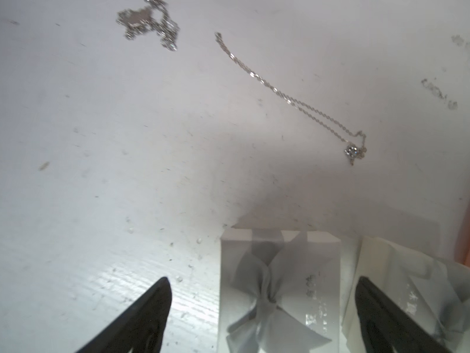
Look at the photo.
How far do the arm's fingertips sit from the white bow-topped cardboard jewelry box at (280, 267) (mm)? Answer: 21 mm
